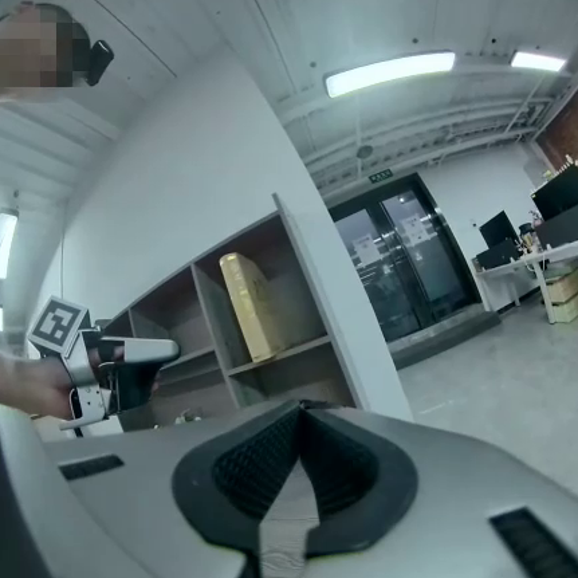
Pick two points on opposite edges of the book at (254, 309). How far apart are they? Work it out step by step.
Real size ≈ 22.0 cm
Edges: (236, 254), (270, 355)
Size in pixels = √((270 − 236)² + (355 − 254)²) = 107 px
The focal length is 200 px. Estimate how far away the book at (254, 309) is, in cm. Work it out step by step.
Depth = focal length × real size / size in pixels = 200 × 22.0 / 107 = 41.1 cm
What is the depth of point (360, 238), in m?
3.240
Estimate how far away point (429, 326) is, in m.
2.848
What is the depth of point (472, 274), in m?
2.563
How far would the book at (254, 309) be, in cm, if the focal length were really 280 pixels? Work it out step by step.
Depth = focal length × real size / size in pixels = 280 × 22.0 / 107 = 57.6 cm
